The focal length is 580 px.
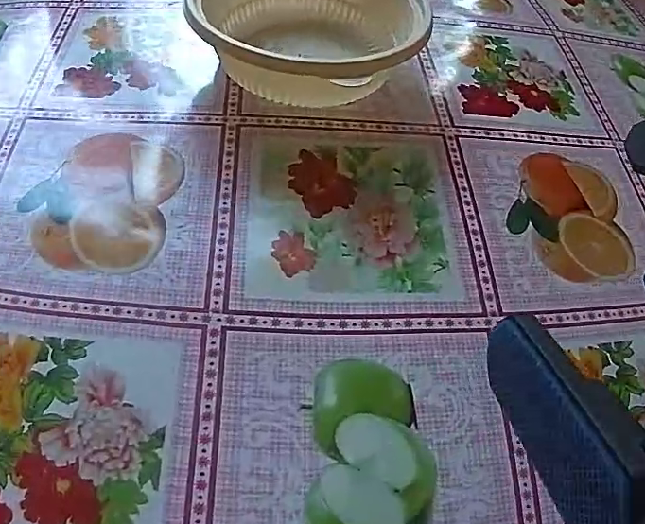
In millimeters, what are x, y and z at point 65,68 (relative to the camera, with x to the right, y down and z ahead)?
(-158, -116, 321)

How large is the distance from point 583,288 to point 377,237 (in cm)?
10.8

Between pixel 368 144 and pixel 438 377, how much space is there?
5.33 inches

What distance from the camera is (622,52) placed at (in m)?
0.411

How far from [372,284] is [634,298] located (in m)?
0.140

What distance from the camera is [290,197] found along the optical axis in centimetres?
28.5

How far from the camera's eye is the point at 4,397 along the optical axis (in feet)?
0.671

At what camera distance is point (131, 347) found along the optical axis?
0.746 feet

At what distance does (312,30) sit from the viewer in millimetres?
366

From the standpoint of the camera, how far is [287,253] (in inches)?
10.46

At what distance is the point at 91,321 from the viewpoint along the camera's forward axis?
23.1 cm

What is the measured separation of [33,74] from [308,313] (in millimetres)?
227

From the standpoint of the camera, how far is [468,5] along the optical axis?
0.418 metres

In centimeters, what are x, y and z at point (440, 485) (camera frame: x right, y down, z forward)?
(4.6, 8.7, 21.0)

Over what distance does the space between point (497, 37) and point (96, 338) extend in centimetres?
33.8

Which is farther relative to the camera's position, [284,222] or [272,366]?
[284,222]

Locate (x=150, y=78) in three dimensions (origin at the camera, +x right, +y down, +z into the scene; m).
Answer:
(-0.101, -0.107, 0.323)

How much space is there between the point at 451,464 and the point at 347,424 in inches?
1.75

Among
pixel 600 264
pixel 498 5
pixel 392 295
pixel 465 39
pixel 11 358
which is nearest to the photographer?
pixel 11 358

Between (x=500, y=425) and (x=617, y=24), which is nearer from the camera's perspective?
(x=500, y=425)

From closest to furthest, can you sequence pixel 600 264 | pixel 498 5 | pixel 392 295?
pixel 392 295 < pixel 600 264 < pixel 498 5

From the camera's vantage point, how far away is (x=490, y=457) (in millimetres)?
219

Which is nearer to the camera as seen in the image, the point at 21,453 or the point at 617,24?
the point at 21,453
